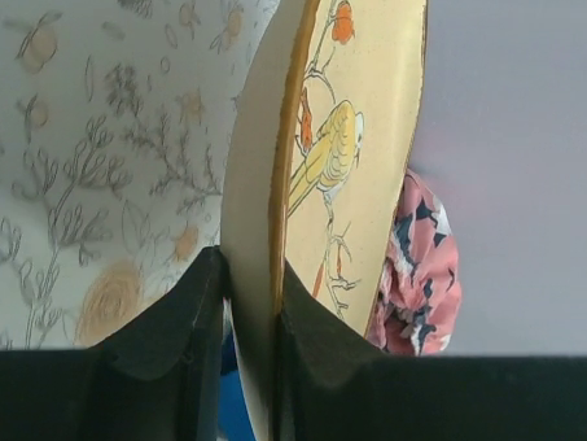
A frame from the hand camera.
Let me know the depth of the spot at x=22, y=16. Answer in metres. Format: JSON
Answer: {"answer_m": 0.126}
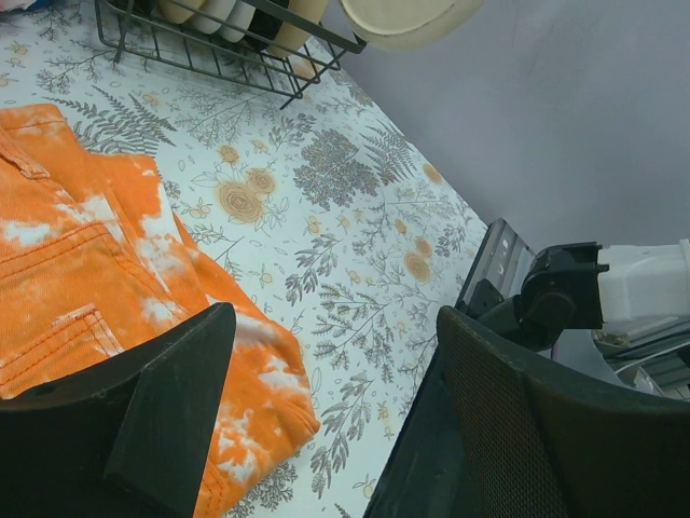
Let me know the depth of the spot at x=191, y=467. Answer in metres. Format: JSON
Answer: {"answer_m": 0.110}
